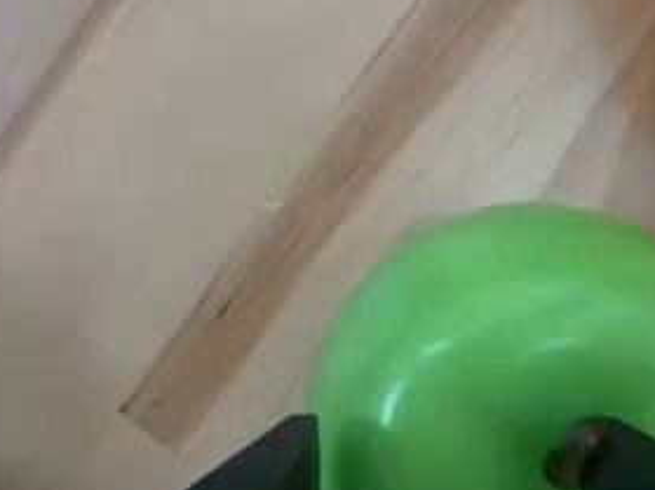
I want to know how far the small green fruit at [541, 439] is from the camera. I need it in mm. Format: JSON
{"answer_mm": 101}
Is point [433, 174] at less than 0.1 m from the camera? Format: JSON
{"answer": false}
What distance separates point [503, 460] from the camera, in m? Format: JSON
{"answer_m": 0.102}
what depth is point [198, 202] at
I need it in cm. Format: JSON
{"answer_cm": 16.7}
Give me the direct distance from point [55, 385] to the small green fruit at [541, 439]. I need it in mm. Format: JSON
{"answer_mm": 115}
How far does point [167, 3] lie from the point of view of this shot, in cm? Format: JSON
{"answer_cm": 16.5}
